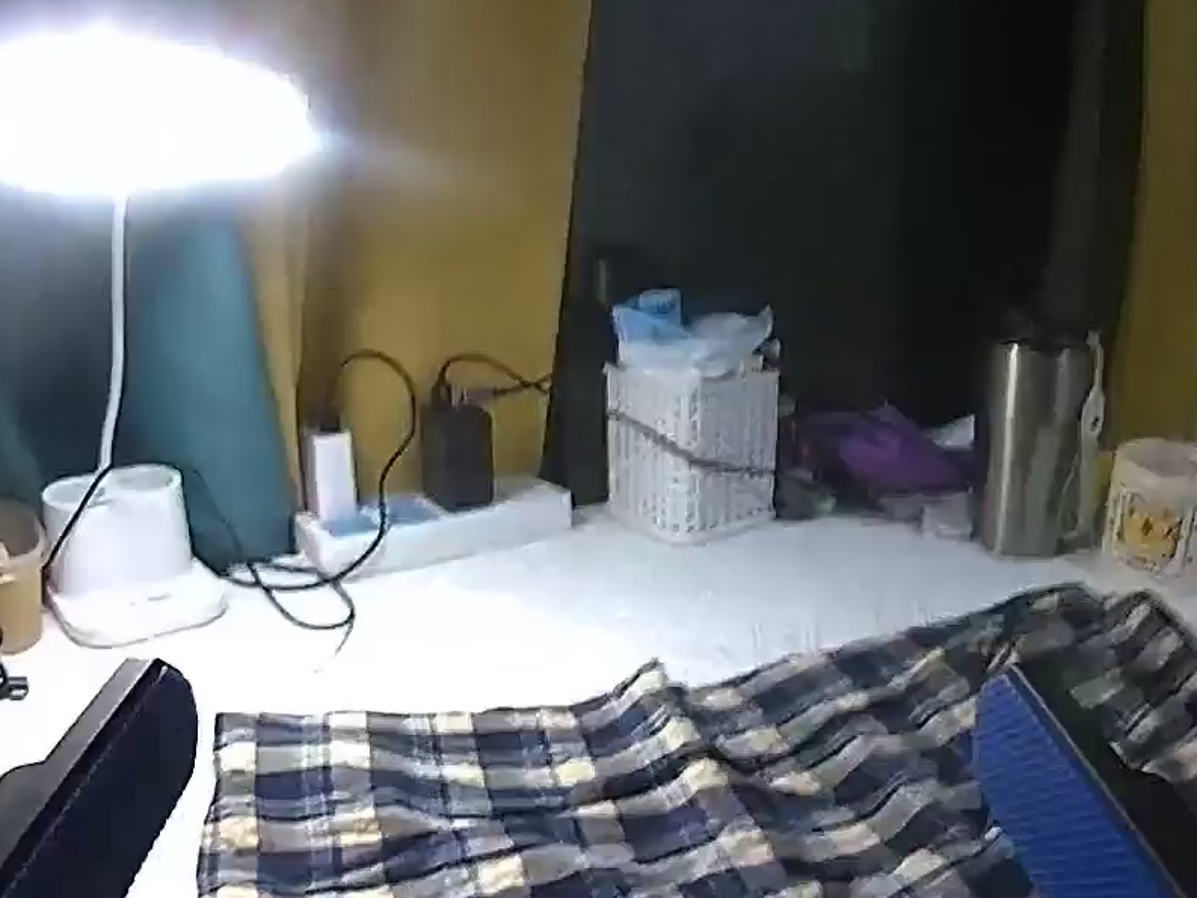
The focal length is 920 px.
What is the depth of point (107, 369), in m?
0.501
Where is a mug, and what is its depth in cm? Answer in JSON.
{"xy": [1178, 492], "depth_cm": 49.2}
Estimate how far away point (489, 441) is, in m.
0.629
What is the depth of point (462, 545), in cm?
61.6
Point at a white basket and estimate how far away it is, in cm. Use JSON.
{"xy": [725, 418], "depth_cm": 62.3}
